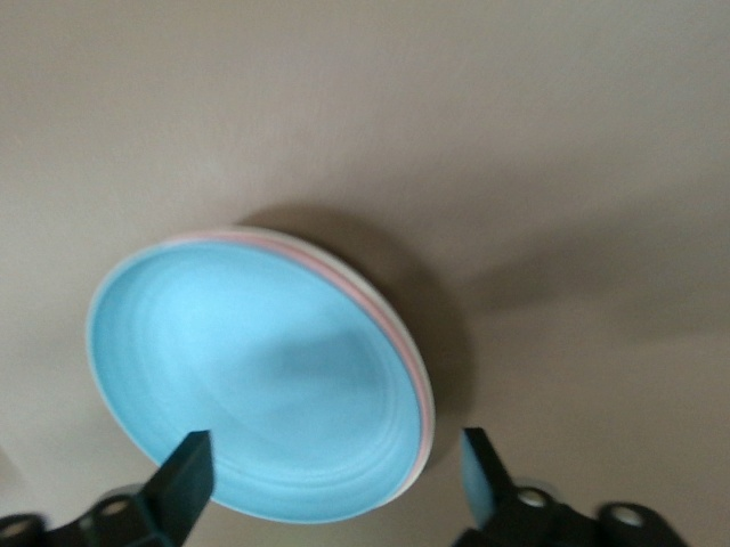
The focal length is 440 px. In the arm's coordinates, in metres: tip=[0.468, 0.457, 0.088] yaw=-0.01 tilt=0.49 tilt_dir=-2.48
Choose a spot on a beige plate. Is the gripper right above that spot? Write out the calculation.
Beige plate: at (415, 372)
Going straight down, the gripper lands at: (392, 350)
Error right in the image ≈ 0.014 m
Error up in the image ≈ -0.004 m
Image right, in the arm's axes = (cos(yaw), sin(yaw)) = (cos(-0.01), sin(-0.01)) = (1.000, -0.010)
Image up, in the arm's axes = (-sin(yaw), cos(yaw)) = (0.010, 1.000)
Move = error right * image right + error up * image up = 0.014 * (1.000, -0.010) + (-0.004) * (0.010, 1.000) = (0.014, -0.004) m
Target = tip + move = (0.468, 0.457) + (0.014, -0.004) = (0.482, 0.453) m
Length of the move = sqrt(0.014^2 + (-0.004)^2) = 0.015 m
Lined up (within 0.02 m)? 0.015 < 0.02, so yes
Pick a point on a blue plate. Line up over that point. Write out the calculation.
Blue plate: at (257, 376)
Going straight down, the gripper lands at: (392, 350)
Error right in the image ≈ -0.085 m
Error up in the image ≈ -0.040 m
Image right, in the arm's axes = (cos(yaw), sin(yaw)) = (cos(-0.01), sin(-0.01)) = (1.000, -0.010)
Image up, in the arm's axes = (-sin(yaw), cos(yaw)) = (0.010, 1.000)
Move = error right * image right + error up * image up = -0.085 * (1.000, -0.010) + (-0.040) * (0.010, 1.000) = (-0.085, -0.039) m
Target = tip + move = (0.468, 0.457) + (-0.085, -0.039) = (0.383, 0.418) m
Length of the move = sqrt((-0.085)^2 + (-0.039)^2) = 0.094 m
Already lined up (within 0.02 m)? 0.094 >= 0.02, so no
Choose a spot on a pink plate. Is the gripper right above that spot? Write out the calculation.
Pink plate: at (402, 342)
Going straight down, the gripper lands at: (392, 350)
Error right in the image ≈ 0.007 m
Error up in the image ≈ 0.010 m
Image right, in the arm's axes = (cos(yaw), sin(yaw)) = (cos(-0.01), sin(-0.01)) = (1.000, -0.010)
Image up, in the arm's axes = (-sin(yaw), cos(yaw)) = (0.010, 1.000)
Move = error right * image right + error up * image up = 0.007 * (1.000, -0.010) + 0.010 * (0.010, 1.000) = (0.007, 0.010) m
Target = tip + move = (0.468, 0.457) + (0.007, 0.010) = (0.475, 0.467) m
Length of the move = sqrt(0.007^2 + 0.010^2) = 0.012 m
Lined up (within 0.02 m)? 0.012 < 0.02, so yes
